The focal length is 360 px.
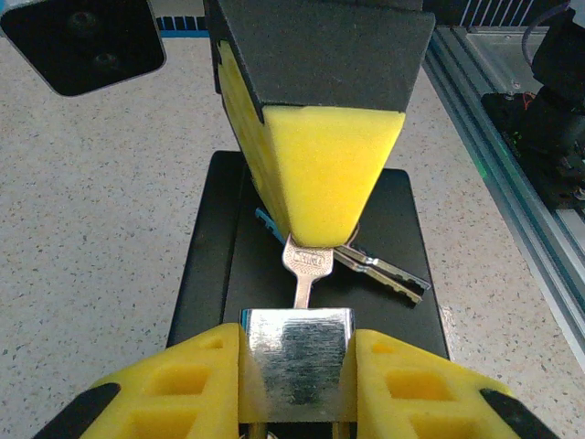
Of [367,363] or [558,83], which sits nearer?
[367,363]

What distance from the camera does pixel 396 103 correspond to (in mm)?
86

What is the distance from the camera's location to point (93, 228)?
0.34 metres

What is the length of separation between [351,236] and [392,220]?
0.116ft

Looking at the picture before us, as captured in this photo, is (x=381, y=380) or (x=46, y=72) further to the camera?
(x=46, y=72)

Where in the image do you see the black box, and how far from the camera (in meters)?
[206,265], 0.120 meters

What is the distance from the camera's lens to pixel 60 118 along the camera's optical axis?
442 millimetres

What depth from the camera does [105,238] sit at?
13.22 inches

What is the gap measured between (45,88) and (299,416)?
57.0cm

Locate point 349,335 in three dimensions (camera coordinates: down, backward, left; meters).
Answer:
(0.028, -0.085, -0.014)

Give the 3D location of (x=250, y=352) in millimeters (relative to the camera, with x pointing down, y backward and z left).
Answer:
(32, -84, 10)

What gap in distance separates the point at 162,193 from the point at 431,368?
0.35 meters

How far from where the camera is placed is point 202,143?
0.42 m

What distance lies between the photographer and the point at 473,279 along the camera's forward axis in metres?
0.32

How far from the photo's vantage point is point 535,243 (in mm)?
355

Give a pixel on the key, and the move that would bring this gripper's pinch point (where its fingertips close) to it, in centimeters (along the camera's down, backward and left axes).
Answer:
(306,261), offset (-2.3, -0.5, -0.3)

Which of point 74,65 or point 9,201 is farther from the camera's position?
point 9,201

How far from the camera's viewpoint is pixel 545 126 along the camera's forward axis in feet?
1.30

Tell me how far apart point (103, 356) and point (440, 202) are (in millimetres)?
344
